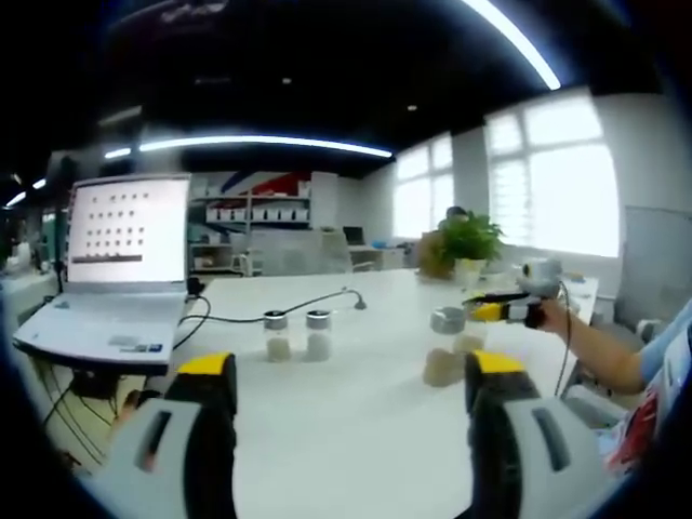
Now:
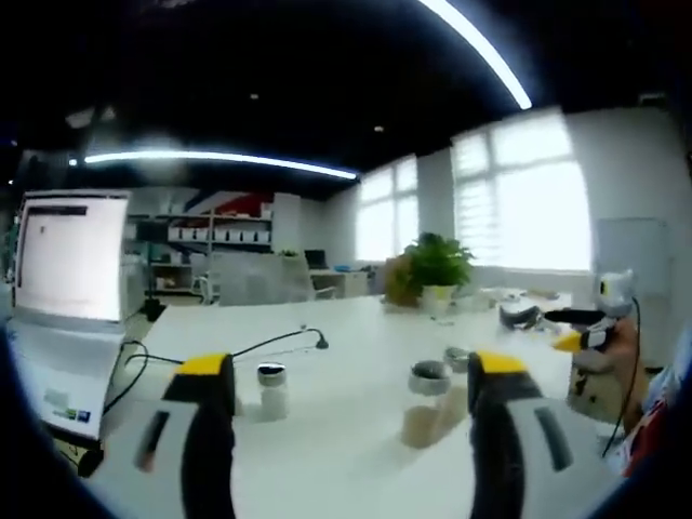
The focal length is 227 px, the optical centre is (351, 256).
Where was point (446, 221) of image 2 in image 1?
[480, 199]
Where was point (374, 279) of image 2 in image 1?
[410, 255]
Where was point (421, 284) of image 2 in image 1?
[453, 258]
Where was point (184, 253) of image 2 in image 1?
[223, 233]
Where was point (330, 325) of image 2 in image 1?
[367, 292]
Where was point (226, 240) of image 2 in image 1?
[264, 219]
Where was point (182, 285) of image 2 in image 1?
[220, 264]
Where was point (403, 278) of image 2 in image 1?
[437, 252]
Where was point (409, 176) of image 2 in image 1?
[444, 155]
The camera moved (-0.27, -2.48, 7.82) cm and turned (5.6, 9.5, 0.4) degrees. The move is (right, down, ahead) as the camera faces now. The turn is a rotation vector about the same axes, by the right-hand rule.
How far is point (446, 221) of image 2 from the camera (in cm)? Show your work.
Match in image 1: (480, 199)
Lens distortion: too large to triangulate
Estimated depth ≈ 282.3 cm
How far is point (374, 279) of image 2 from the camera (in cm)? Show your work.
Match in image 1: (410, 255)
Lens distortion: small
Corrected for the turn = (410, 255) rotated by (-5.6, -9.5, -0.4) degrees = (371, 277)
Disparity in x = 371 − 374 = -3 px, too small to triangulate
Estimated depth ≈ 383.3 cm
